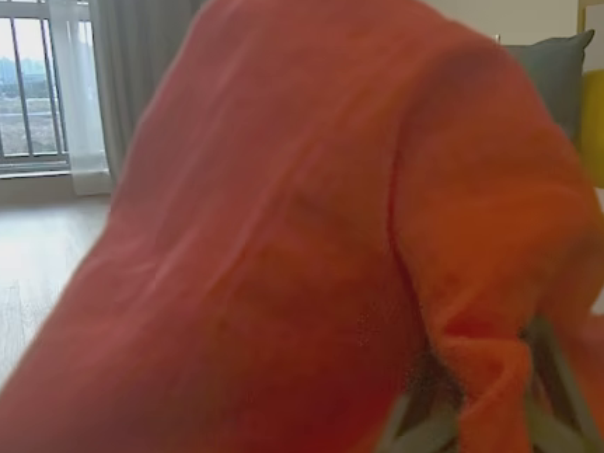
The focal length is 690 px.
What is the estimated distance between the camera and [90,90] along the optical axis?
11.403 ft

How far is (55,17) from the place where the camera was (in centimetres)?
339.3

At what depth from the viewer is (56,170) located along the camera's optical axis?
11.316 feet

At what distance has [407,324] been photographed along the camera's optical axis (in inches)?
3.91

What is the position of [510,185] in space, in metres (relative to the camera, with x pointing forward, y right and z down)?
(0.096, 0.029, -0.006)

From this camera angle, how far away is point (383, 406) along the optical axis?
100 mm

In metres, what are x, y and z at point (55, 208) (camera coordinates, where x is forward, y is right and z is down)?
(3.247, -0.983, -0.072)

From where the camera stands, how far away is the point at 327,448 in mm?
100

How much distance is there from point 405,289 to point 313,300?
13 mm

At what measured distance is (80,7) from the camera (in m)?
3.38

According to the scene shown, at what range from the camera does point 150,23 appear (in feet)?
11.07

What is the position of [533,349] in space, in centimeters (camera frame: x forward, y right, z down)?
(8.7, 3.0, 1.6)

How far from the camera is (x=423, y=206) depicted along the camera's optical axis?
0.316 feet
